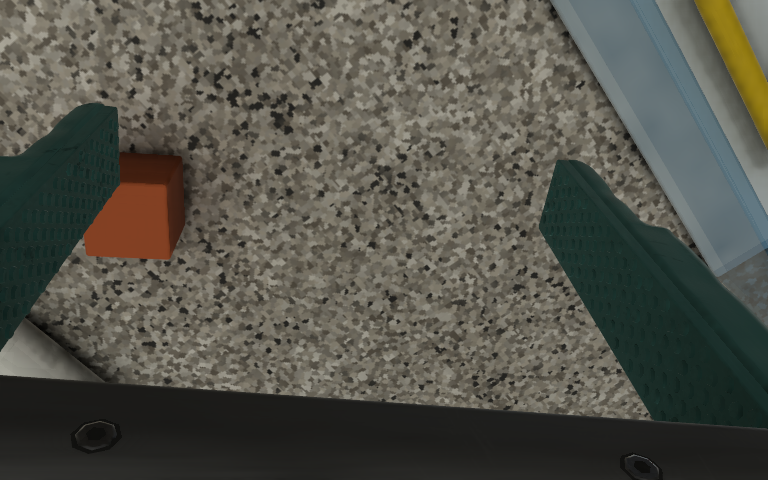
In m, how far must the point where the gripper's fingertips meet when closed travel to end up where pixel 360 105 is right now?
0.235

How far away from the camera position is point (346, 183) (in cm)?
45.6

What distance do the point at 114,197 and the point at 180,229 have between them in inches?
2.22

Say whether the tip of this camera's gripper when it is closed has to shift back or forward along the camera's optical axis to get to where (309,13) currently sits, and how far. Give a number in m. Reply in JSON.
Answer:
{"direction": "forward", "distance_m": 0.198}

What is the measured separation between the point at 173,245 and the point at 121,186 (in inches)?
1.98

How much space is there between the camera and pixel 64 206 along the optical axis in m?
0.157

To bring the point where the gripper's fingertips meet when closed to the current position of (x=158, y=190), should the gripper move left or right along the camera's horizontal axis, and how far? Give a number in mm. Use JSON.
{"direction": "left", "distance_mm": 118}

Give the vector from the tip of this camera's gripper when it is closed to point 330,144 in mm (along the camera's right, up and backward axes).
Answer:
(-22, 41, -236)

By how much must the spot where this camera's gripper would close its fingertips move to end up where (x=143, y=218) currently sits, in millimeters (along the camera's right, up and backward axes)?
(-129, -8, -197)

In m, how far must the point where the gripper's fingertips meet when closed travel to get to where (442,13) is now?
0.238

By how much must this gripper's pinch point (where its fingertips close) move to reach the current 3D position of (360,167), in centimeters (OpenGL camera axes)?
(-0.3, 2.7, -24.5)

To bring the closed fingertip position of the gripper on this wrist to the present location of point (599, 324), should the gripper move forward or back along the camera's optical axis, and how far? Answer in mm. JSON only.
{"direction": "back", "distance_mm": 39}

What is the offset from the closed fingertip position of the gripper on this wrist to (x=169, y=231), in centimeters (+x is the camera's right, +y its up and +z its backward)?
(-11.6, -1.6, -20.4)

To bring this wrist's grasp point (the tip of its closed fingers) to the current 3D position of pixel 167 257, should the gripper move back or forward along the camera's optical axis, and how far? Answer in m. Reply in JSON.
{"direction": "forward", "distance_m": 0.210}

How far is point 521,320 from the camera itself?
1.696 feet

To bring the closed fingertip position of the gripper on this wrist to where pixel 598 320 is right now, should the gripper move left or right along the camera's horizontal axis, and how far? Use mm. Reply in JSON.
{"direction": "right", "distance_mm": 66}

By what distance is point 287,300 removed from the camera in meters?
0.495

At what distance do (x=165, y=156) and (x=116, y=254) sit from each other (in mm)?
69

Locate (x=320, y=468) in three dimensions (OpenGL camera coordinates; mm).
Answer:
(-6, -23, -70)

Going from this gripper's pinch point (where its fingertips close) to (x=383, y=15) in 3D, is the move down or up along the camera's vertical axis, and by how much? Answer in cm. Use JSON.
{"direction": "up", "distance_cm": 11.3}
